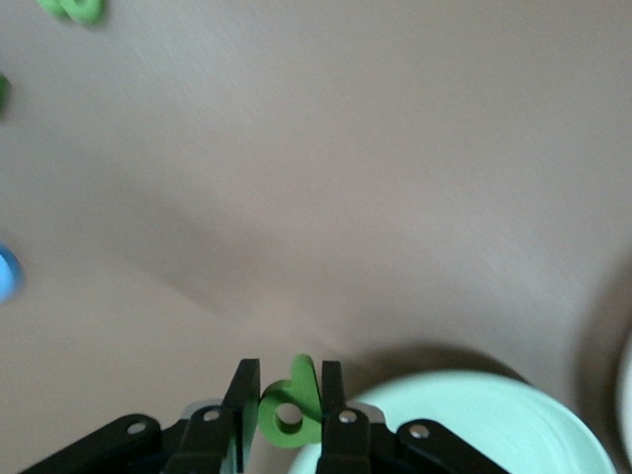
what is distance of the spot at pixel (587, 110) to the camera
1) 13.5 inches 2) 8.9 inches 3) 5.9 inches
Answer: 2
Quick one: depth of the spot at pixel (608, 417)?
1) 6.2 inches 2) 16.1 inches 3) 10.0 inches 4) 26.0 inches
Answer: 3
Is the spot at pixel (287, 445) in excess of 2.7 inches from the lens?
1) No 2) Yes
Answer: 2
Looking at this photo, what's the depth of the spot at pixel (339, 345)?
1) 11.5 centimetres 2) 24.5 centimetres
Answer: 2
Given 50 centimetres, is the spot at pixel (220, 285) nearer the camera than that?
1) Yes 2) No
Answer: 1
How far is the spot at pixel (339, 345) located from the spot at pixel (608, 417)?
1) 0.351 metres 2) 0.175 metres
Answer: 2
